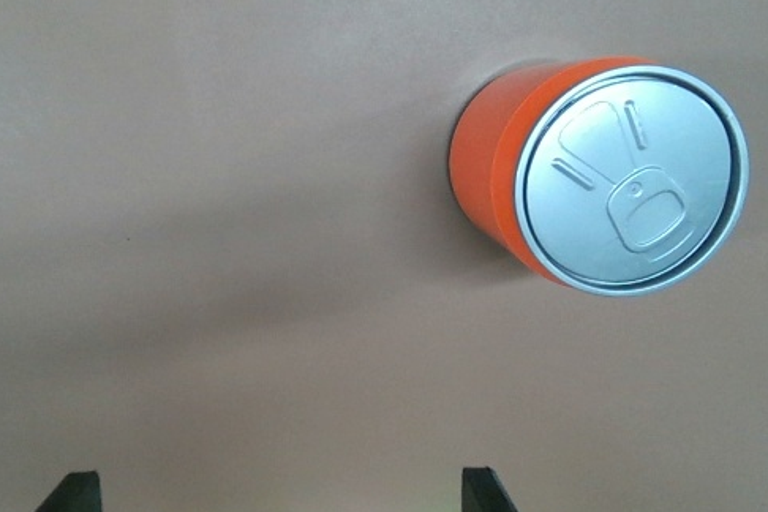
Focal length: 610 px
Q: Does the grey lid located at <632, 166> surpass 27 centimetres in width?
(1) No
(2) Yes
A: 1
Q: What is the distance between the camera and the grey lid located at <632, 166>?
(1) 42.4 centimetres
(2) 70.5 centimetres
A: 1
